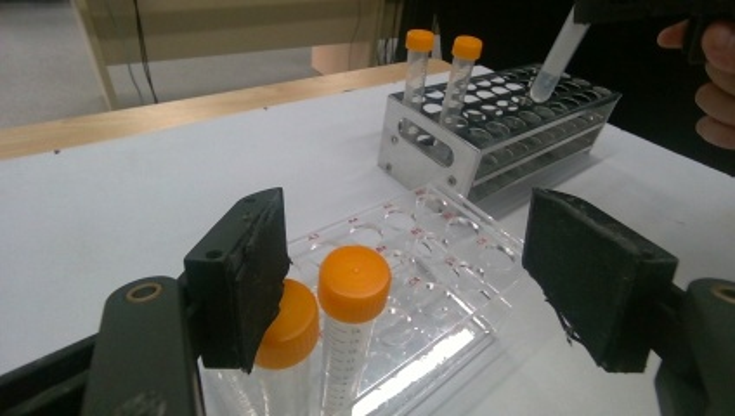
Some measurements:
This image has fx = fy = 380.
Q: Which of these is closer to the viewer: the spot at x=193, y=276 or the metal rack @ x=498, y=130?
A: spot at x=193, y=276
